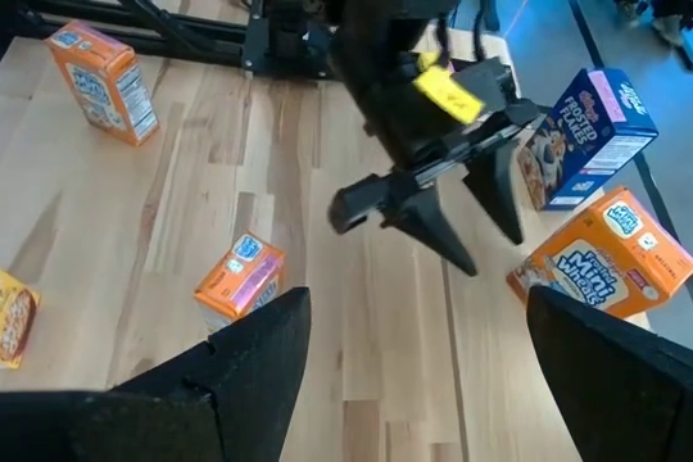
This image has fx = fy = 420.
Question: From the viewpoint of someone looking out from the camera, is the orange box at 610,261 on their left or right?
Answer: right

Question: Suppose the orange box at 610,261 moved straight down the image without any sideways drift. Would it end up in the left half of the frame?
Answer: no

